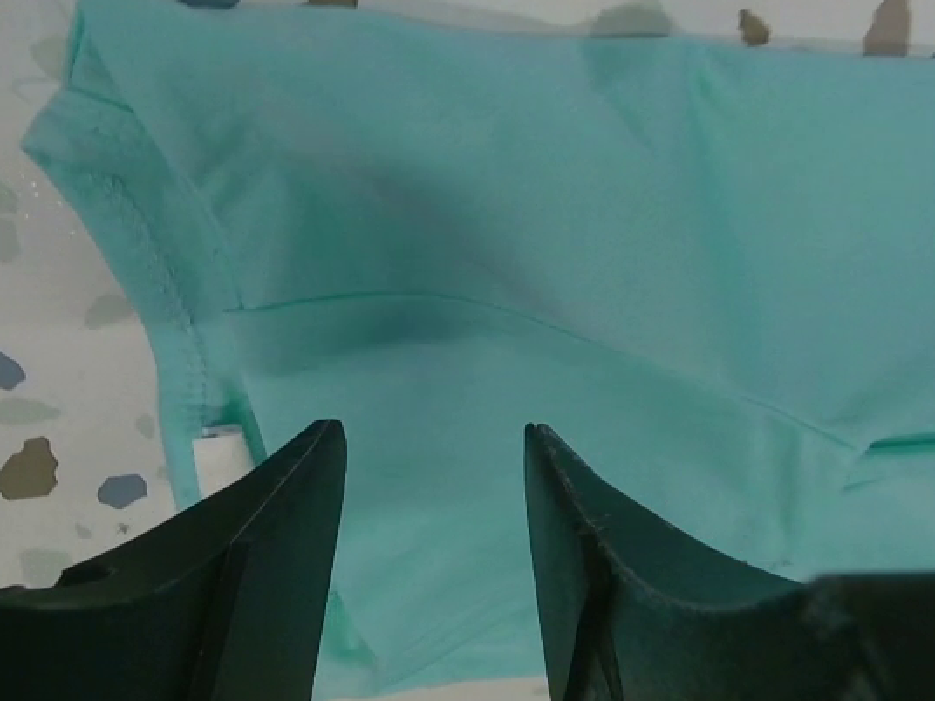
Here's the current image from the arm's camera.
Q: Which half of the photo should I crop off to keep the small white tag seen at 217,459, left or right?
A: Right
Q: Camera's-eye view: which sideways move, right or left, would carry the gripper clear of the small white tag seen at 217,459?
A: Right
